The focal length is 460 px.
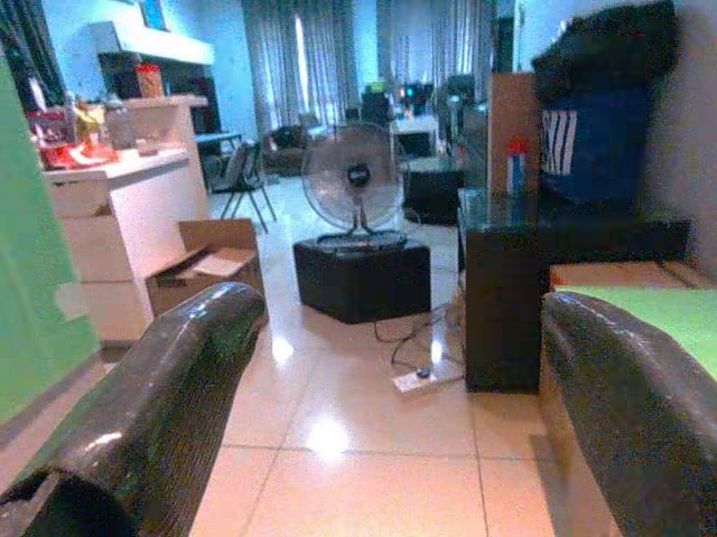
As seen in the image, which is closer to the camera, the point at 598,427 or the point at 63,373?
the point at 598,427

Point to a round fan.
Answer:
[355,182]

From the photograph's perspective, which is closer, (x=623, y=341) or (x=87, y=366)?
(x=623, y=341)

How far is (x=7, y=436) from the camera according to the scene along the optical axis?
0.460 metres

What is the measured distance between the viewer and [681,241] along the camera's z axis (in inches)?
41.39

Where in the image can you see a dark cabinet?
(527, 290)

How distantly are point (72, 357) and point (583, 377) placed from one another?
1.979 feet

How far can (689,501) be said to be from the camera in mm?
60

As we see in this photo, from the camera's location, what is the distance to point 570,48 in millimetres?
1137

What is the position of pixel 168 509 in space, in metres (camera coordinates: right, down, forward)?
(-0.028, 0.035, 0.066)

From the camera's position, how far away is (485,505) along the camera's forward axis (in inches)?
38.20

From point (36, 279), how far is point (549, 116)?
127.0cm

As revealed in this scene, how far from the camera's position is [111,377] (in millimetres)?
65

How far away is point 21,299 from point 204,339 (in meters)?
0.522

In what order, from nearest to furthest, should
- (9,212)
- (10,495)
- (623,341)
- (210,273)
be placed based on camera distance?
1. (10,495)
2. (623,341)
3. (9,212)
4. (210,273)

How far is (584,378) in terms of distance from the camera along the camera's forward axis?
0.279 feet

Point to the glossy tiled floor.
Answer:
[337,437]

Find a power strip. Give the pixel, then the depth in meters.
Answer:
(427, 383), 1.329 meters

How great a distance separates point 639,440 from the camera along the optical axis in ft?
0.227

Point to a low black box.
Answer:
(361, 276)

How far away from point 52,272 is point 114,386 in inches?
21.71

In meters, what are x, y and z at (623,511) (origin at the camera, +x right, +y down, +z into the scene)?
(0.042, 0.039, 0.074)

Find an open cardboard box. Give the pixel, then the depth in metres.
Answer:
(206,270), 1.514 metres
